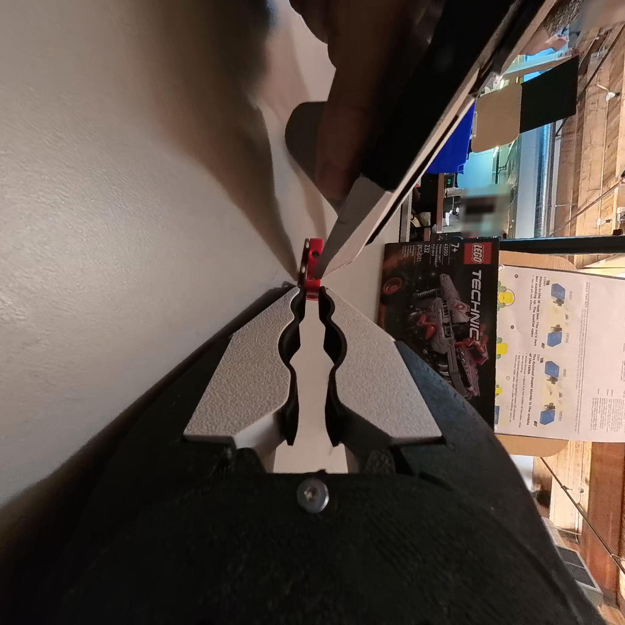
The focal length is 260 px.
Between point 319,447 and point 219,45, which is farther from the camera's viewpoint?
point 319,447

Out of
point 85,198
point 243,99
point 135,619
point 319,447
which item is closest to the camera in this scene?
point 135,619

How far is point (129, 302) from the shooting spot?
7.2cm

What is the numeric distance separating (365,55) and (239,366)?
0.108 m

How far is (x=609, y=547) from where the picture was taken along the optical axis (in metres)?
3.803

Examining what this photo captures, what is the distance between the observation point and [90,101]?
0.061 meters

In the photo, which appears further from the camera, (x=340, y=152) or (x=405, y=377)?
(x=340, y=152)

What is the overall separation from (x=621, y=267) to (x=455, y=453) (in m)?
5.040

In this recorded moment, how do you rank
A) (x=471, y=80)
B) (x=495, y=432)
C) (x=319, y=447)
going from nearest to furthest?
(x=471, y=80) < (x=319, y=447) < (x=495, y=432)

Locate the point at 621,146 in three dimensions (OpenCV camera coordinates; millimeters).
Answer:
(4762, -2558, 4044)

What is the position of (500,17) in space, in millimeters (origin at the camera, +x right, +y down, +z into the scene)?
(46, -72, 64)

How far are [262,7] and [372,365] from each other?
157mm

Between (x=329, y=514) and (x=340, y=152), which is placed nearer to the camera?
(x=329, y=514)

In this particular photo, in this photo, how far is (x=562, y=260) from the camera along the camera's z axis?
1.478 ft

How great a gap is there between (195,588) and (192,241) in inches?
3.35

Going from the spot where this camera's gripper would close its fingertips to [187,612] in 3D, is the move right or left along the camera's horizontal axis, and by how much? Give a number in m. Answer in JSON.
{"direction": "left", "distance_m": 0.018}

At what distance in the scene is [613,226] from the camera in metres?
4.147

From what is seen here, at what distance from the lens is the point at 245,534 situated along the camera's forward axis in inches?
1.76

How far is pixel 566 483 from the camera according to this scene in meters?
4.601

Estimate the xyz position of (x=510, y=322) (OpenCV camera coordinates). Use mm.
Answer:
(335, 17, 444)

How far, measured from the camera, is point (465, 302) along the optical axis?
329mm

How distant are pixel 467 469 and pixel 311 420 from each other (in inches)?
5.50

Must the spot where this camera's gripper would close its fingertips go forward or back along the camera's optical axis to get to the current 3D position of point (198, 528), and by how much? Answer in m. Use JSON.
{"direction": "back", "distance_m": 0.107}

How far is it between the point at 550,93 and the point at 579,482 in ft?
19.296

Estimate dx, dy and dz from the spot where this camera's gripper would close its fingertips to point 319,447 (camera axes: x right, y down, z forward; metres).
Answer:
(0.006, 0.118, 0.050)

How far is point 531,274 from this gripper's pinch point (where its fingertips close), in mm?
478

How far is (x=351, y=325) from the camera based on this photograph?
0.102 metres
